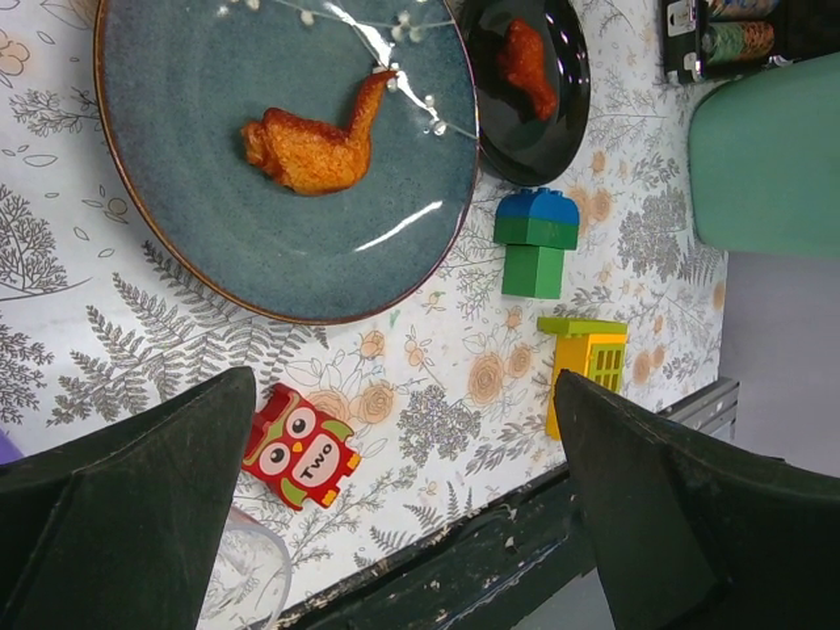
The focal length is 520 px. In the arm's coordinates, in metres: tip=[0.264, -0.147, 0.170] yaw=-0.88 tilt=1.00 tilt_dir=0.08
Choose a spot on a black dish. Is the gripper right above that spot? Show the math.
Black dish: pixel (529, 150)
Spot straight below the gripper: (212, 330)
Error right in the image ≈ 0.235 m
Error up in the image ≈ 0.118 m
Image right, in the arm's axes = (cos(yaw), sin(yaw)) = (cos(-0.88), sin(-0.88)) = (0.637, -0.771)
Image up, in the arm's axes = (-sin(yaw), cos(yaw)) = (0.771, 0.637)
Move = error right * image right + error up * image up = 0.235 * (0.637, -0.771) + 0.118 * (0.771, 0.637) = (0.241, -0.106) m
Target = tip + move = (0.264, -0.147) + (0.241, -0.106) = (0.505, -0.253) m
Length of the move = sqrt(0.241^2 + (-0.106)^2) = 0.263 m
Lined up (within 0.02 m)? 0.263 >= 0.02, so no
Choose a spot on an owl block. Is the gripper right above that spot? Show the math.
Owl block: pixel (298, 453)
Spot straight below the gripper: (212, 330)
Error right in the image ≈ 0.039 m
Error up in the image ≈ -0.070 m
Image right, in the arm's axes = (cos(yaw), sin(yaw)) = (cos(-0.88), sin(-0.88)) = (0.637, -0.771)
Image up, in the arm's axes = (-sin(yaw), cos(yaw)) = (0.771, 0.637)
Move = error right * image right + error up * image up = 0.039 * (0.637, -0.771) + (-0.070) * (0.771, 0.637) = (-0.029, -0.075) m
Target = tip + move = (0.264, -0.147) + (-0.029, -0.075) = (0.235, -0.222) m
Length of the move = sqrt((-0.029)^2 + (-0.075)^2) = 0.080 m
Lined up (within 0.02 m)? 0.080 >= 0.02, so no
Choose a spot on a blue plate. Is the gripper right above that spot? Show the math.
Blue plate: pixel (188, 68)
Spot straight below the gripper: (212, 330)
Error right in the image ≈ -0.012 m
Error up in the image ≈ 0.120 m
Image right, in the arm's axes = (cos(yaw), sin(yaw)) = (cos(-0.88), sin(-0.88)) = (0.637, -0.771)
Image up, in the arm's axes = (-sin(yaw), cos(yaw)) = (0.771, 0.637)
Move = error right * image right + error up * image up = -0.012 * (0.637, -0.771) + 0.120 * (0.771, 0.637) = (0.085, 0.086) m
Target = tip + move = (0.264, -0.147) + (0.085, 0.086) = (0.349, -0.061) m
Length of the move = sqrt(0.085^2 + 0.086^2) = 0.121 m
Lined up (within 0.02 m)? 0.121 >= 0.02, so no
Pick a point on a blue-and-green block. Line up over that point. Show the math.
Blue-and-green block: pixel (532, 268)
Spot straight below the gripper: (212, 330)
Error right in the image ≈ 0.224 m
Error up in the image ≈ 0.030 m
Image right, in the arm's axes = (cos(yaw), sin(yaw)) = (cos(-0.88), sin(-0.88)) = (0.637, -0.771)
Image up, in the arm's axes = (-sin(yaw), cos(yaw)) = (0.771, 0.637)
Move = error right * image right + error up * image up = 0.224 * (0.637, -0.771) + 0.030 * (0.771, 0.637) = (0.166, -0.154) m
Target = tip + move = (0.264, -0.147) + (0.166, -0.154) = (0.430, -0.301) m
Length of the move = sqrt(0.166^2 + (-0.154)^2) = 0.226 m
Lined up before moving (within 0.02 m)? 0.226 >= 0.02, so no
